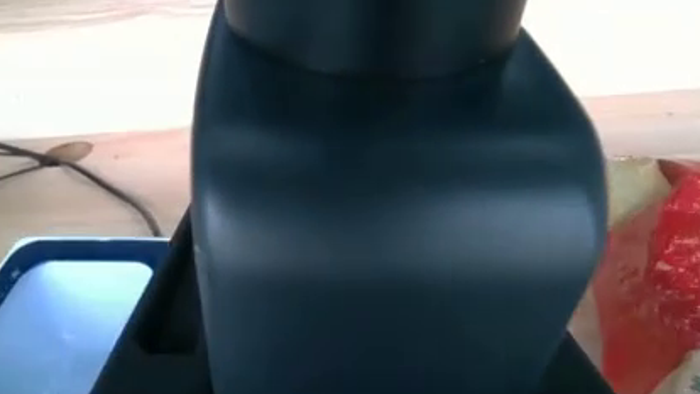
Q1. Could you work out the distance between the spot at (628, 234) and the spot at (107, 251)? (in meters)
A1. 0.217m.

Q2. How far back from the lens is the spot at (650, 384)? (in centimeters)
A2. 19.2cm.

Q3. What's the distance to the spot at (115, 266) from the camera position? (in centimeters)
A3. 23.0cm.

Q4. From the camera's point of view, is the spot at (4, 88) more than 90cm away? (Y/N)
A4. N.

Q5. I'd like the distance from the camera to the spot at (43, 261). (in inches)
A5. 9.1in.

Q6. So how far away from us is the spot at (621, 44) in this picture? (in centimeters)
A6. 46.4cm.

